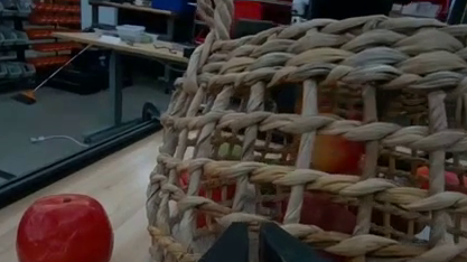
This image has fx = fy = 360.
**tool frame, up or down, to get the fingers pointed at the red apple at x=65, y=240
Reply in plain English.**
It's down.

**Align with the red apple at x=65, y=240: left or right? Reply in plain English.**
I'm going with left.

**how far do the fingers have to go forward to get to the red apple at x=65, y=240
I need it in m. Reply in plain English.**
Around 0.15 m forward.

